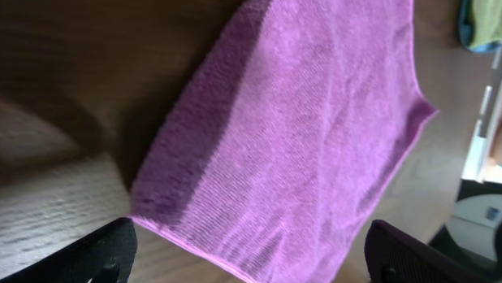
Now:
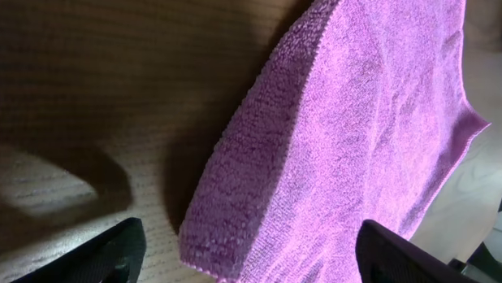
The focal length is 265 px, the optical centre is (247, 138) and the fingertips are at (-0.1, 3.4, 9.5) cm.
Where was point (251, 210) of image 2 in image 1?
[194, 167]
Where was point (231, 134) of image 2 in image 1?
[182, 104]
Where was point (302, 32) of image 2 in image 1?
[248, 12]
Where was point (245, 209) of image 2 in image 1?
[189, 167]
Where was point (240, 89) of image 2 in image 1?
[190, 64]
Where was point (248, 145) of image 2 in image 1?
[197, 114]
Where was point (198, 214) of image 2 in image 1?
[147, 174]
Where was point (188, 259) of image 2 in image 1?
[135, 211]
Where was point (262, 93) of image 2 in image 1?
[211, 67]
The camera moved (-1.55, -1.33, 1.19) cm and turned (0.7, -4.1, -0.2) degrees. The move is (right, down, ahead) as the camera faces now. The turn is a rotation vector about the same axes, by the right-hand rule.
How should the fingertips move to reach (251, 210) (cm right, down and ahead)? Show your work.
In image 1: (194, 167)
Lens distortion: small
Without the rotation = (194, 167) rotated by (-0.7, 4.1, 0.2) degrees = (213, 170)
Disparity in y = 170 − 210 = -40 px
Pixels from centre = 170 − 138 = 32 px
Depth = (focal length × move down − pixels from centre × move ahead) ÷ disparity = (265 × (-1.33) − 32 × 1.19) ÷ (-40) = (-352.45 − 38.08) ÷ (-40) = -390.53 ÷ (-40) = 9.8 cm
Right of the camera = (x − centre x) × depth ÷ focal length = (251 − 247) × 9.8 ÷ 265 = 0.1 cm
Down from the camera = (y − centre y) × depth ÷ focal length = (210 − 138) × 9.8 ÷ 265 = 2.7 cm
From the fingertips = (right, down, depth) − fingertips = (0.1, 2.7, 9.8) − (-0.1, 3.4, 9.5) = (0.2, -0.7, 0.3) cm
Is that point where the fingertips would close? maybe
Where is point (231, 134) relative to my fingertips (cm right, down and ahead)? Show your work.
In image 1: (182, 104)
Lens distortion: small
Without the rotation = (182, 104) rotated by (-0.7, 4.1, 0.2) degrees = (202, 108)
Disparity in x = 202 − 231 = -29 px
Pixels from centre = 202 − 247 = -45 px
Depth = (focal length × move right − pixels from centre × move ahead) ÷ disparity = (265 × (-1.55) − (-45) × 1.19) ÷ (-29) = (-410.75 − (-53.55)) ÷ (-29) = -357.2 ÷ (-29) = 12.3 cm
Right of the camera = (x − centre x) × depth ÷ focal length = (231 − 247) × 12.3 ÷ 265 = -0.7 cm
Down from the camera = (y − centre y) × depth ÷ focal length = (134 − 138) × 12.3 ÷ 265 = -0.2 cm
From the fingertips = (right, down, depth) − fingertips = (-0.7, -0.2, 12.3) − (-0.1, 3.4, 9.5) = (-0.6, -3.6, 2.8) cm
Is that point where the fingertips would close? no
